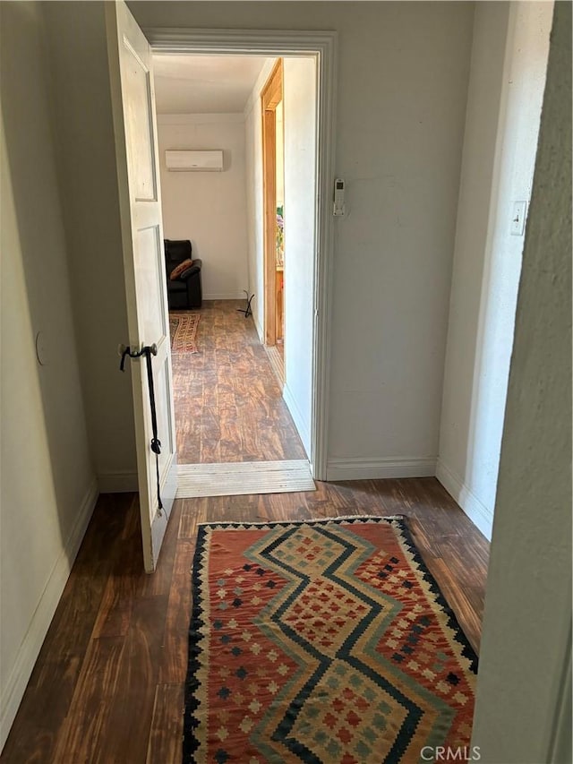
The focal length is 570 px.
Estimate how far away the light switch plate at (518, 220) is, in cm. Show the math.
Edge pixels: (521, 200), (516, 236)
Real size ≈ 13.3 cm
Size in the image = √((521 − 516)² + (236 − 200)²) = 36 px
Distance from the camera = focal length × real size / size in the image = 570 × 13.3 / 36 = 210.6 cm
